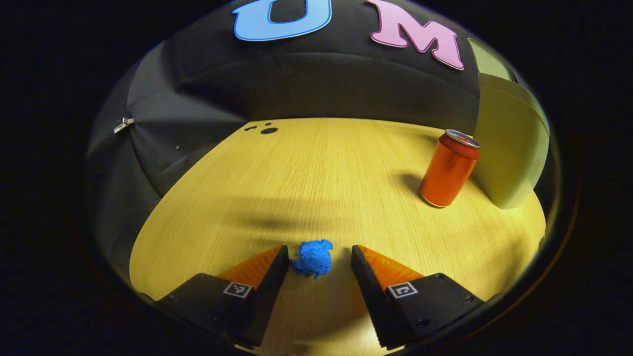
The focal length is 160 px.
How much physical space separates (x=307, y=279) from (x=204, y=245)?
142mm

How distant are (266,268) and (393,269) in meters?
0.096

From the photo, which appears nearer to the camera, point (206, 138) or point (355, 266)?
point (355, 266)

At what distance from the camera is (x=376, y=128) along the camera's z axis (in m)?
0.441

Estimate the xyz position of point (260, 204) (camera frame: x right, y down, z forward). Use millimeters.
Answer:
(-83, 37, 216)

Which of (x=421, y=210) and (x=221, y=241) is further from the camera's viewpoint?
(x=421, y=210)

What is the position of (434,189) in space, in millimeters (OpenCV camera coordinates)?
(169, 11, 184)

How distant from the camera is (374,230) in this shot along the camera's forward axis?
0.580ft

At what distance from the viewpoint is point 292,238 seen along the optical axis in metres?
0.172

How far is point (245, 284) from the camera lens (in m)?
0.074

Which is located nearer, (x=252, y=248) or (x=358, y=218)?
(x=252, y=248)

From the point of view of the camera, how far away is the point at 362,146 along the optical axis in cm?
34.5

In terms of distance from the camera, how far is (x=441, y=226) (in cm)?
16.6

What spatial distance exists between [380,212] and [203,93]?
652 millimetres

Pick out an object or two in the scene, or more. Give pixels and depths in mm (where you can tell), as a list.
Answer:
- green bin (509, 143)
- orange pop can (449, 168): 151 mm
- crumpled blue paper (312, 258): 135 mm
- wooden desktop (326, 168): 282 mm

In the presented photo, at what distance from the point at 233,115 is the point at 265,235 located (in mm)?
526

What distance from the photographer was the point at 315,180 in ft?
0.842

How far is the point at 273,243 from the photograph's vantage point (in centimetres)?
16.6
